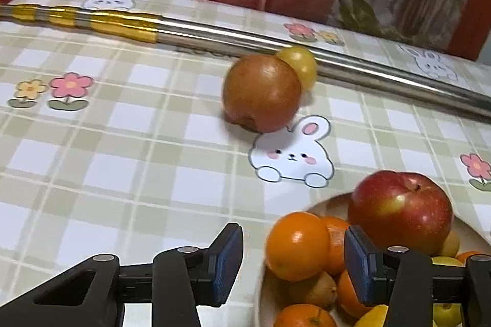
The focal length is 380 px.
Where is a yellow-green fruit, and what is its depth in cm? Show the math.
Pixel: (305, 58)
Edge pixels: (287, 47), (315, 81)
Span in the image = sqrt((315 - 287)^2 + (81 - 47)^2) = 44 px
Physical span: about 4.2 cm
Depth = focal length * physical span / span in the image = 380 * 4.2 / 44 = 36.3 cm
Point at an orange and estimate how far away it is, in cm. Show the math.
Pixel: (297, 244)
Edge pixels: (297, 212), (297, 281)
Span in the image = 281 - 212 = 69 px
Physical span: about 3.6 cm
Depth = focal length * physical span / span in the image = 380 * 3.6 / 69 = 19.8 cm
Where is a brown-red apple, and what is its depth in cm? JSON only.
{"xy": [400, 208], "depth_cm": 21.8}
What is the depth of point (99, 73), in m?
0.325
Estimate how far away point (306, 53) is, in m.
0.357
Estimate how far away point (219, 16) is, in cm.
46.7
